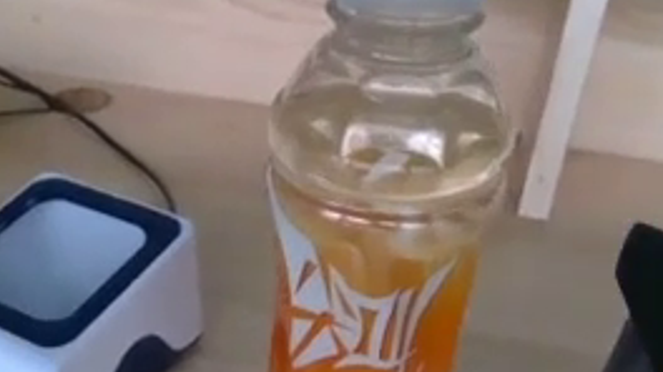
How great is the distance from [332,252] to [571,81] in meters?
0.28

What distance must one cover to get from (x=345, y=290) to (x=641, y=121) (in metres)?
0.43

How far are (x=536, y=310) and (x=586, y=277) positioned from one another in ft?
0.16

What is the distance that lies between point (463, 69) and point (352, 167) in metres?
0.04

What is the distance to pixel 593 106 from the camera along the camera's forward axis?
1.969 feet

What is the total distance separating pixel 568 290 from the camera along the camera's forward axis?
0.45m

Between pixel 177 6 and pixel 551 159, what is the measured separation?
0.29 metres

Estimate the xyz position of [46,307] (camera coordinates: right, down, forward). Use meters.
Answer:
(-0.115, 0.049, 0.318)

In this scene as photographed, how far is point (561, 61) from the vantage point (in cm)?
45.9

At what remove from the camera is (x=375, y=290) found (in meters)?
0.22

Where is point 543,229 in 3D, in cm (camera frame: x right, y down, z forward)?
(12.1, 2.7, 49.8)

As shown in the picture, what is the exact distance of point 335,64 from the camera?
0.21 m

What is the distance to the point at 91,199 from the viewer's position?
1.230ft

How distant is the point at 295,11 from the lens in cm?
58.8

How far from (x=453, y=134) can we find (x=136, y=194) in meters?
0.34

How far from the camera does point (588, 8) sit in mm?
446

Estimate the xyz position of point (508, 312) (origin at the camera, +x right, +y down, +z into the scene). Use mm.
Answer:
(88, 66, 429)

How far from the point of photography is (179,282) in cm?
35.7
